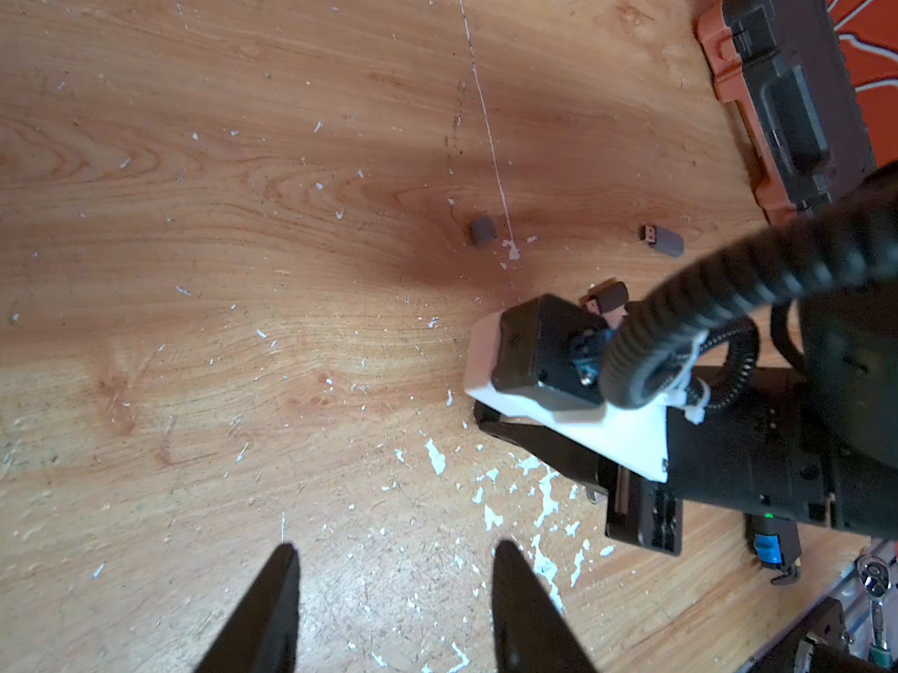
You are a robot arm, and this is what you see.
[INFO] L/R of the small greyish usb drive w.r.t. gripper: right
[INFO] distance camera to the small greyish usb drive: 15.4 inches
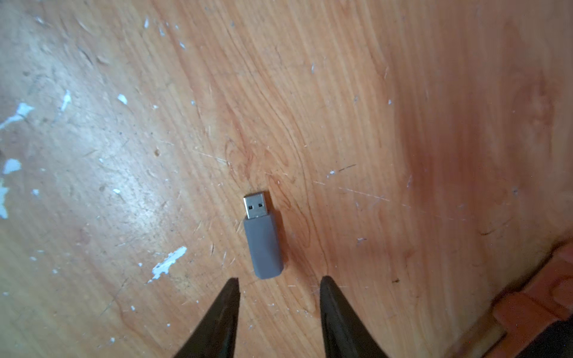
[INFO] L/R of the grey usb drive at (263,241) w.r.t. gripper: left
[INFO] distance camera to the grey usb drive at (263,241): 4.9 inches
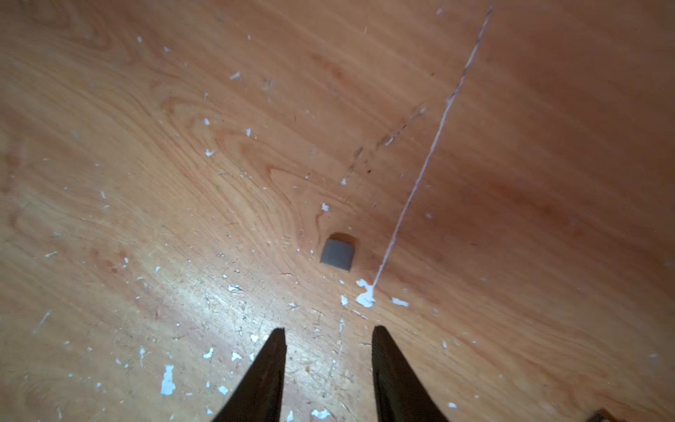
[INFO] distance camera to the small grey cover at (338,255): 5.6 inches
